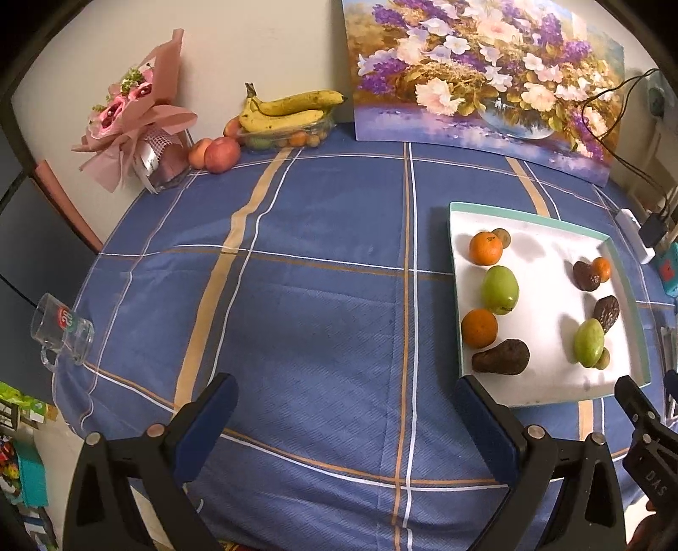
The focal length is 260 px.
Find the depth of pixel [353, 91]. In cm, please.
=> 35.3
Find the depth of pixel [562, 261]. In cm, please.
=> 25.3
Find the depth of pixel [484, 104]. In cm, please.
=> 31.4
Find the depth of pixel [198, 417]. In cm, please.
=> 7.0
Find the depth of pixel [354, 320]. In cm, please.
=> 25.3
